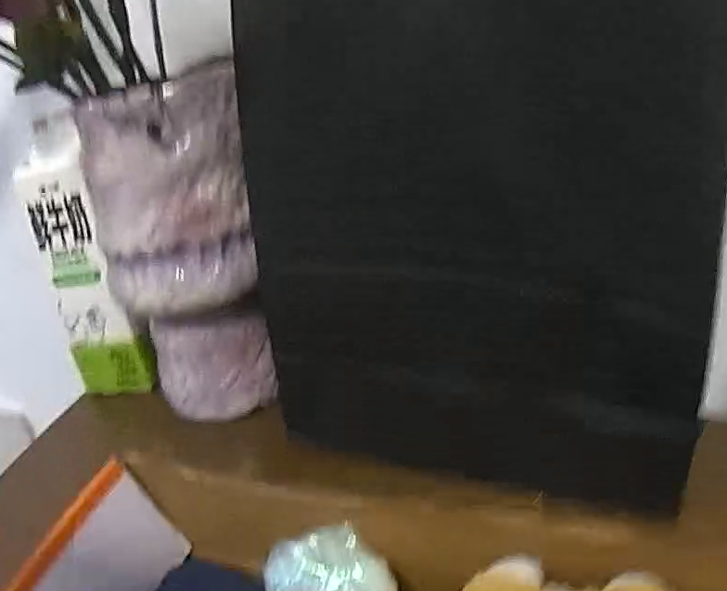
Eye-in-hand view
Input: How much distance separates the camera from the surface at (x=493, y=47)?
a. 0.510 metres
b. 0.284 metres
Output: b
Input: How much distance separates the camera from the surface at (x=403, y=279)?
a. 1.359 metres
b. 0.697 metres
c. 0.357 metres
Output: c
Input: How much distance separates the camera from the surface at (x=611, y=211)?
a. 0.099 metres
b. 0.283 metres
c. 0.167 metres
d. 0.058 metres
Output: b
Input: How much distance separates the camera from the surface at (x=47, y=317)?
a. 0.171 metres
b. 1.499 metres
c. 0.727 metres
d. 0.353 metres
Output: c
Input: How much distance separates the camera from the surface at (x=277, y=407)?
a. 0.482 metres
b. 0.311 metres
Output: a
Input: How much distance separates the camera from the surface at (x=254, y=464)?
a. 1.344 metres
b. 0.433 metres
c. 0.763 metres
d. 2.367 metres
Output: b
